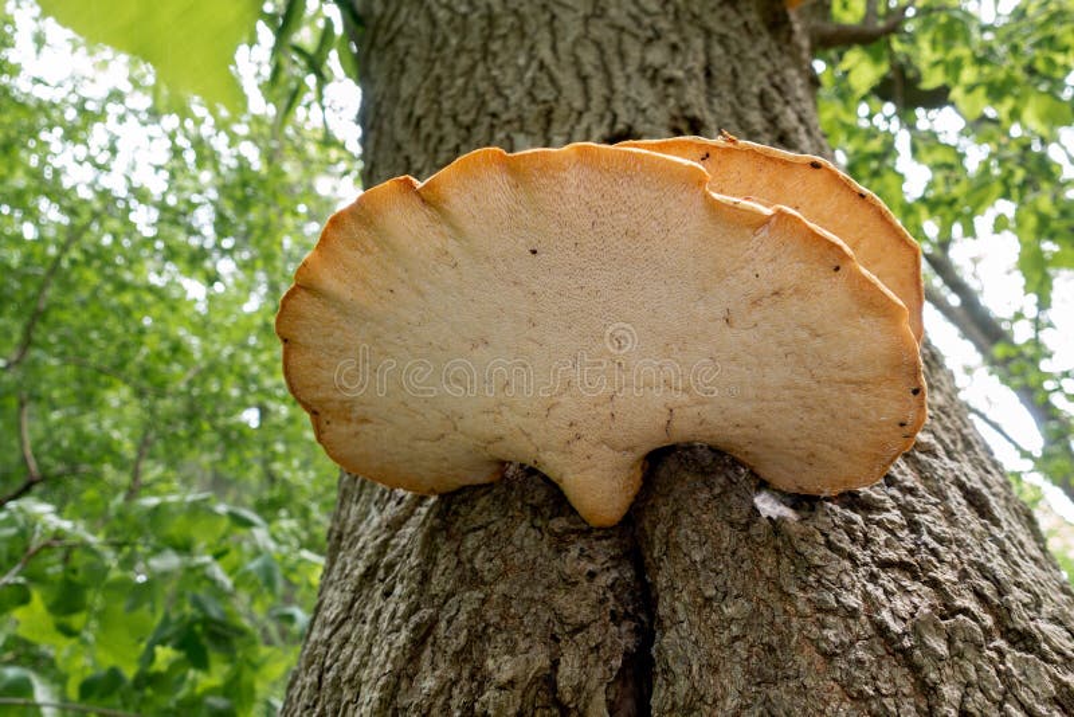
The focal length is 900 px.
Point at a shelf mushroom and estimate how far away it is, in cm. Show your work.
Location: (594, 332)
Opposite edges: (282, 310), (916, 353)
Apparent size = sqrt((916 - 282)^2 + (353 - 310)^2) = 635 px
Physical size: about 29.0 cm
Distance = focal length * physical size / apparent size = 900 * 29.0 / 635 = 41.1 cm
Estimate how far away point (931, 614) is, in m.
0.405
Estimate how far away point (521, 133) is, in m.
0.544
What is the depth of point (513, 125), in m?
0.550
